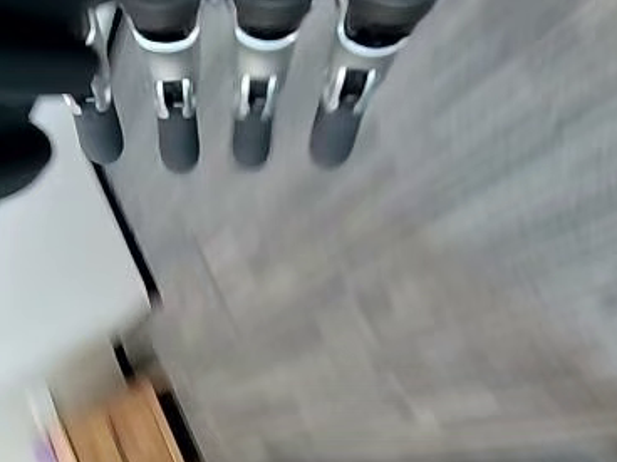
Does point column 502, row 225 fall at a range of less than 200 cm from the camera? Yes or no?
Yes

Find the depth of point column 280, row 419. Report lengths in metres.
Roughly 1.216 m

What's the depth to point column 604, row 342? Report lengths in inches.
Roughly 27.9 in

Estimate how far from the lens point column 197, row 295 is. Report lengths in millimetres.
Roughly 1306 mm

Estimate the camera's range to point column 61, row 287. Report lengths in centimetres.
Roughly 142.1 cm

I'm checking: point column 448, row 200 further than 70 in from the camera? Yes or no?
No

